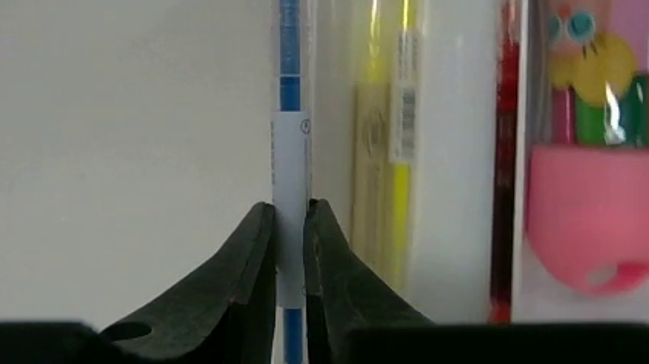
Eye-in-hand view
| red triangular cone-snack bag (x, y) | not in frame |
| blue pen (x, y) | column 290, row 94 |
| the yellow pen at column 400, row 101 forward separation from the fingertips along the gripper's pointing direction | 6.7cm |
